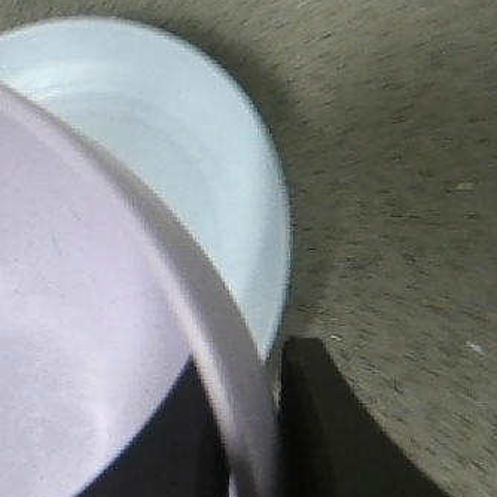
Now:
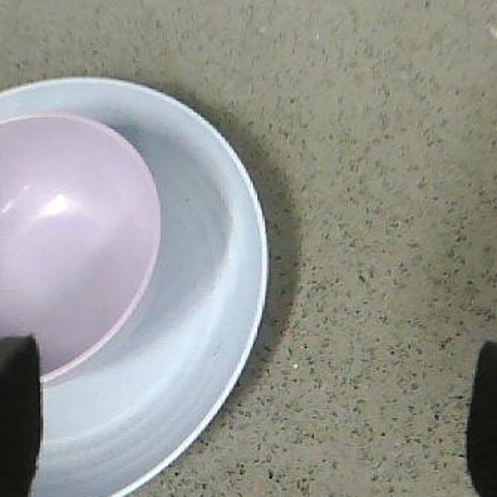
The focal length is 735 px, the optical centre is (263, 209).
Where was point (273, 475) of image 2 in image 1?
out of view
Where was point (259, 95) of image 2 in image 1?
[285, 36]
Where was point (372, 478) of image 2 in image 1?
out of view
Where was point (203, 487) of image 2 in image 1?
out of view
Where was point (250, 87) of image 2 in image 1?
[275, 25]
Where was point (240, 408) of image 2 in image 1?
hidden
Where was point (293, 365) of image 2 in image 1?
hidden
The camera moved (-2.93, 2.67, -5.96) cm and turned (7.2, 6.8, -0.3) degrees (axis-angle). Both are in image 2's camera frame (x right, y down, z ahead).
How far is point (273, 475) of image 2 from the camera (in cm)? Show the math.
Same point in image 1: out of view, so can't triangulate
Depth by eye ≈ 32.7 cm
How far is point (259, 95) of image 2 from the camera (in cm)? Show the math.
Same point in image 1: (285, 36)
Lens distortion: small
Corrected for the turn = (285, 36) rotated by (-7.2, -6.8, 0.3) degrees = (199, 131)
Disparity in x = 199 - 259 = -60 px
Pixels from centre = 199 - 263 = -64 px
Depth = (focal length · move right - pixels from centre · move ahead) / disparity = (735 · (-2.93) - (-64) · (-5.96)) / (-60) = (-2153.55 - 381.44) / (-60) = -2534.99 / (-60) = 42.2 cm
